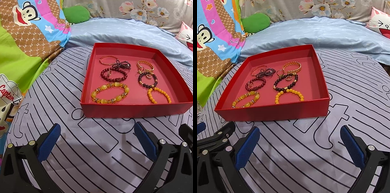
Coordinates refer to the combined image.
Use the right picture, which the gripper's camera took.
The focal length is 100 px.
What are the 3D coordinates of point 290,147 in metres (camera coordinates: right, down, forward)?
(-0.005, 0.085, 0.149)

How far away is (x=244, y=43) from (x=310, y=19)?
2.401 ft

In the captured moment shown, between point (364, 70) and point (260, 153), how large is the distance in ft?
1.12

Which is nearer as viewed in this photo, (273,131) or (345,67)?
(273,131)

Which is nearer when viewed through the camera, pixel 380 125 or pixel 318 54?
pixel 380 125

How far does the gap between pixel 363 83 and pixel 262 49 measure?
0.49 metres

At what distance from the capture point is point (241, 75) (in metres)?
0.29

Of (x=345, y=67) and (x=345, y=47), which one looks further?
(x=345, y=47)

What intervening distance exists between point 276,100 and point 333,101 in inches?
4.70

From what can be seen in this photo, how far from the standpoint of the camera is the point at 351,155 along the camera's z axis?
2.65 inches

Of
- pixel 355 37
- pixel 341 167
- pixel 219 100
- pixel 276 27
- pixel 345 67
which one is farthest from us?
pixel 276 27

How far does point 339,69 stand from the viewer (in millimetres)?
257

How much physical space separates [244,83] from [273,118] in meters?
0.19

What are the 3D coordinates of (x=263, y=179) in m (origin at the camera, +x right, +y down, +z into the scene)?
(-0.052, 0.136, 0.116)

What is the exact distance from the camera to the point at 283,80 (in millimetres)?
267

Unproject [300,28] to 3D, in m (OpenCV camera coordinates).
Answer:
(0.039, -0.484, 0.587)

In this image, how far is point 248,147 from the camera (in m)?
0.08

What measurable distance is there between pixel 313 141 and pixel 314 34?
0.49 m

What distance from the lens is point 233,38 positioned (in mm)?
557

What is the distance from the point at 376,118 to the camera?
143 mm

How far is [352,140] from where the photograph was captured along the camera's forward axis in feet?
0.24

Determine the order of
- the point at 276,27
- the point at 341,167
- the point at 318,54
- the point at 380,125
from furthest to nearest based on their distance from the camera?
the point at 276,27 → the point at 318,54 → the point at 380,125 → the point at 341,167

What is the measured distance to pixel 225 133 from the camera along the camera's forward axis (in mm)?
103
